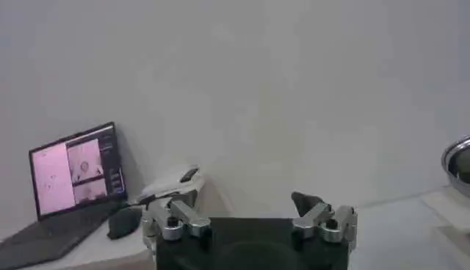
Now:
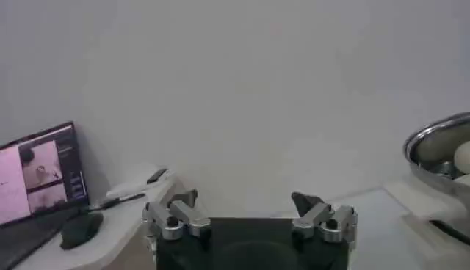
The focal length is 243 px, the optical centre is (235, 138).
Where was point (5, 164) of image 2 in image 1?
[54, 160]
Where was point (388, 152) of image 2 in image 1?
[422, 160]
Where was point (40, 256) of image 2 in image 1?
[90, 244]
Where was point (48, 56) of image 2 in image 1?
[94, 61]
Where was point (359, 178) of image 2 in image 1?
[390, 185]
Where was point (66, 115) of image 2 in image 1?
[106, 115]
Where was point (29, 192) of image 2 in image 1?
[74, 185]
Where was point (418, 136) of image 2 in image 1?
[458, 147]
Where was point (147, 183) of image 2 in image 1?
[181, 181]
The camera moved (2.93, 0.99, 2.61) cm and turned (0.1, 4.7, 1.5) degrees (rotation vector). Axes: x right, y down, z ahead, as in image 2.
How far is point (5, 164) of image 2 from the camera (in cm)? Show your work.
In image 1: (54, 160)
Lens distortion: small
With the camera's turn undone = (54, 160) rotated by (-0.1, -4.7, -1.5) degrees = (22, 167)
Disparity in x = 22 - 5 = 17 px
Pixels from centre = 22 - 235 = -213 px
Depth = (focal length · move right - pixels from centre · move ahead) / disparity = (243 · 2.93 - (-213) · 2.61) / 17 = (711.99 - (-555.93)) / 17 = 1267.92 / 17 = 74.6 cm
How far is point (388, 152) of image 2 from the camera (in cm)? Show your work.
In image 1: (422, 160)
Lens distortion: small
With the camera's turn undone = (422, 160) rotated by (-0.1, -4.7, -1.5) degrees = (393, 155)
Disparity in x = 393 - 388 = 5 px, too small to triangulate
Depth ≈ 63.0 cm
